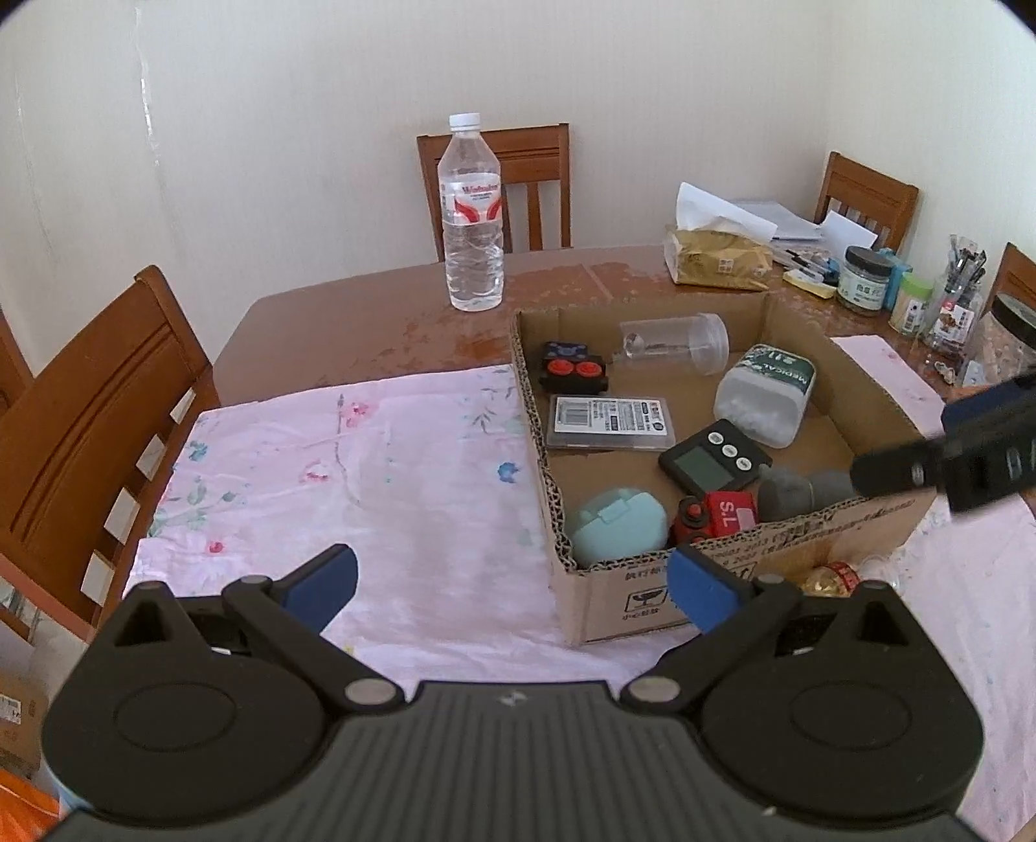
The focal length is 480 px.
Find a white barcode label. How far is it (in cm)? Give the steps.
Pixel: (613, 416)
Endpoints: (554, 414), (663, 417)
Size in the image = √((663 - 554)² + (417 - 414)²) = 109 px
True size ≈ 7.7 cm
Depth = focal length · true size / size in the image = 480 · 7.7 / 109 = 33.9 cm
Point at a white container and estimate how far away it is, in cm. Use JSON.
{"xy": [764, 396], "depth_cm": 29.5}
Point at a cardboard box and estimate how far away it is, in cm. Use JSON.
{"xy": [620, 598], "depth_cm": 20.4}
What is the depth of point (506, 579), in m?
0.271
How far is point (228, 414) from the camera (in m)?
0.404
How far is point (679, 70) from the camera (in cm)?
98.4
